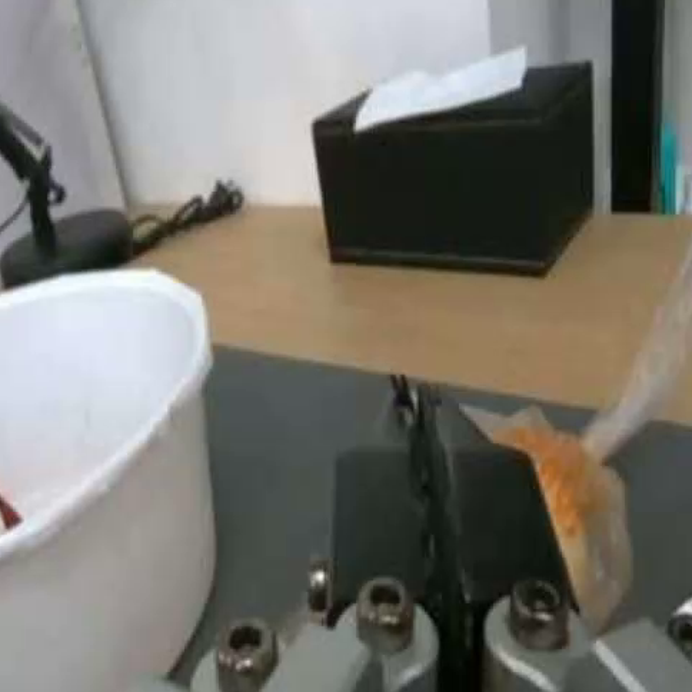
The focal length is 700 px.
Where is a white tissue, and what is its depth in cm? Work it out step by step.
Location: (415, 93)
Opposite edges: (360, 108), (525, 67)
Size in the image = √((525 − 360)² + (108 − 67)²) = 170 px
True size ≈ 12.9 cm
Distance = focal length × true size / size in the image = 700 × 12.9 / 170 = 53.1 cm
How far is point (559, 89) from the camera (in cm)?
51.4
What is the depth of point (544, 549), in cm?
10.5
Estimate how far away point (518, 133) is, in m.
0.49
